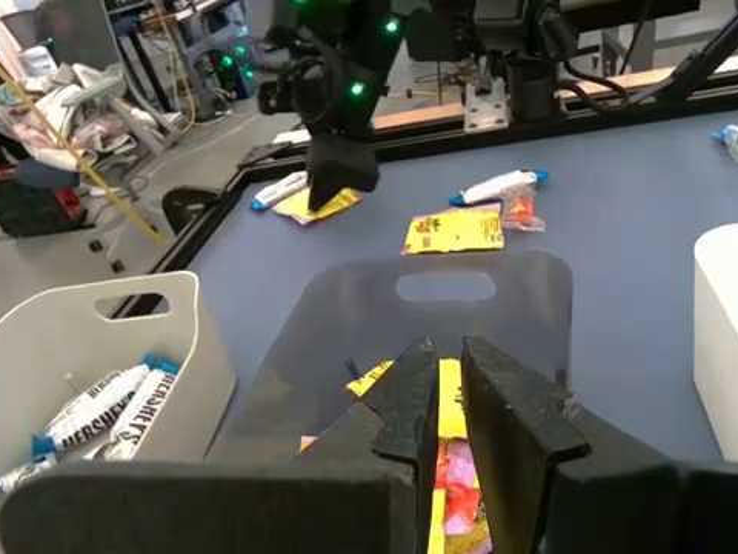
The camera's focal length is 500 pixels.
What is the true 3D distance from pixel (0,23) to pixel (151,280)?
Roughly 3785 mm.
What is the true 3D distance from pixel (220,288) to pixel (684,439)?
Roughly 374 mm.
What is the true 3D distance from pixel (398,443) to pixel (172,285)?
Roughly 300 mm.
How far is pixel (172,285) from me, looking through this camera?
Roughly 332 mm.
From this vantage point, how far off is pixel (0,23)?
Roughly 3132 mm.
